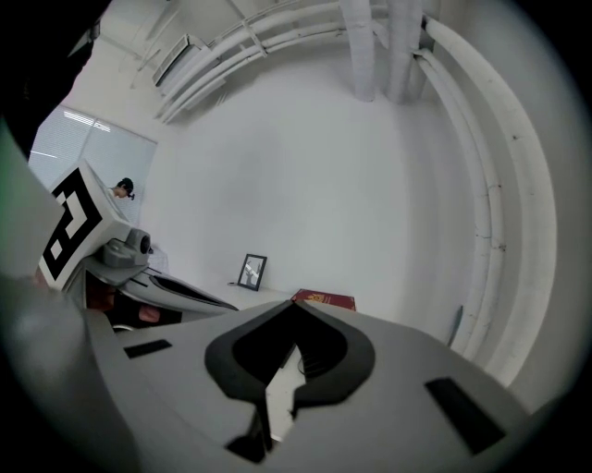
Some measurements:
1. What's the camera depth reading for the surface at (322, 141)? Use a full sentence.
The camera's distance to the surface at (322, 141) comes out to 740 millimeters.
2. Estimate the distance between the camera and the surface at (352, 246). Use a full sentence.
The camera's distance to the surface at (352, 246) comes out to 650 millimeters.
3. depth from camera for the surface at (170, 245)
Use a full sentence.
The camera's distance to the surface at (170, 245) comes out to 1330 millimeters.
4. How far is the surface at (304, 306) away from the surface at (322, 141)? Use a full sentence.
The direct distance between the surface at (304, 306) and the surface at (322, 141) works out to 894 millimeters.
5. Camera-wise, the surface at (304, 306) or the surface at (176, 257), which is closer? Use a full sentence.
Of the two, the surface at (304, 306) and the surface at (176, 257), the one nearest the camera is the surface at (304, 306).
6. What depth does the camera see the surface at (269, 233) at? Use a full sentence.
Relative to the camera, the surface at (269, 233) sits at a depth of 824 millimeters.
